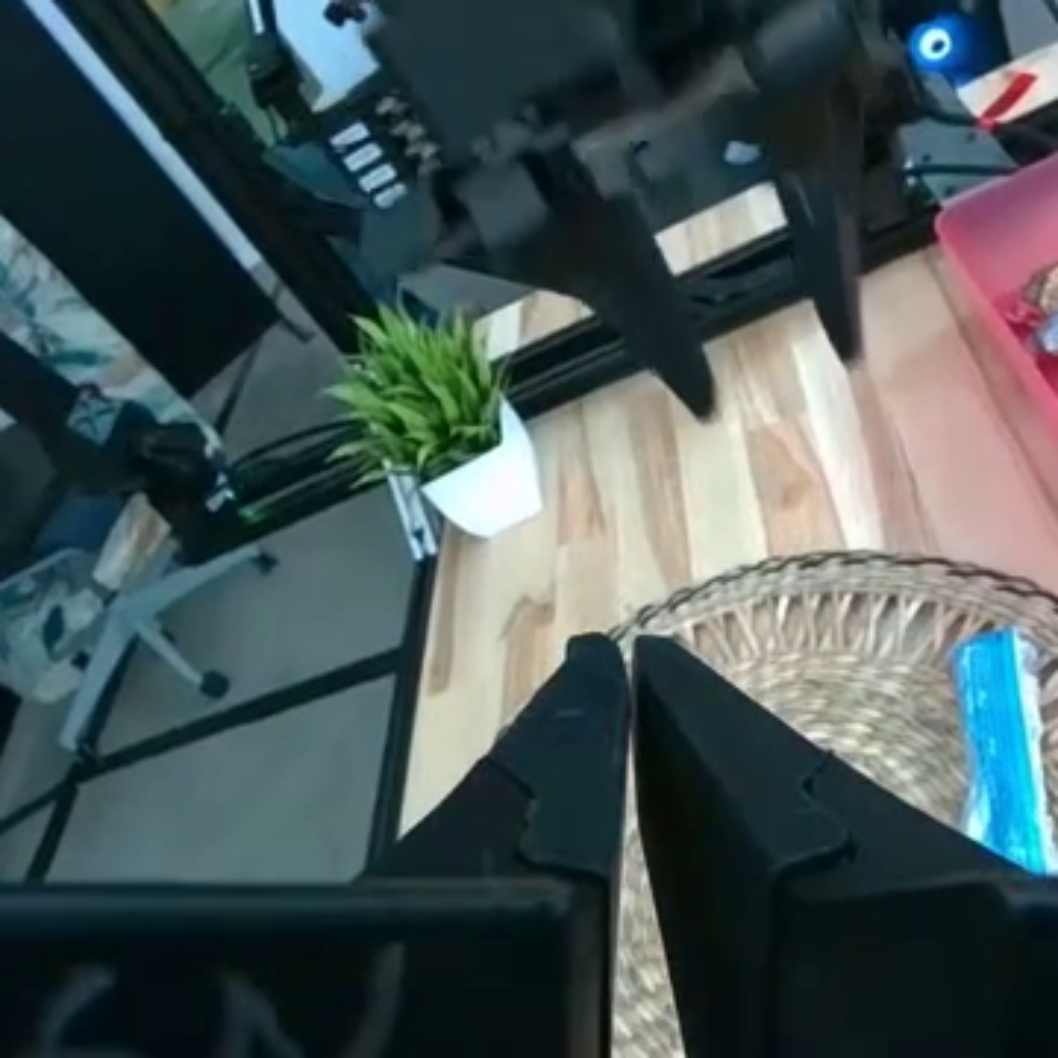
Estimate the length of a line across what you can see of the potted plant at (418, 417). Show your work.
Physical size ≈ 15.3 cm
Edge pixels: (376, 321), (470, 533)
Size in the image = √((470 - 376)² + (533 - 321)²) = 232 px
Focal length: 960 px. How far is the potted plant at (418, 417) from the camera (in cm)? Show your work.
Distance from the camera = focal length × physical size / size in the image = 960 × 15.3 / 232 = 63.3 cm
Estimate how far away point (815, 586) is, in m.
0.490
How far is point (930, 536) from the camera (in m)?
0.480
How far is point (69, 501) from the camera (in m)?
1.938
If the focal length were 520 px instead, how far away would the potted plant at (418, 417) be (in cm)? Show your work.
Distance from the camera = focal length × physical size / size in the image = 520 × 15.3 / 232 = 34.3 cm
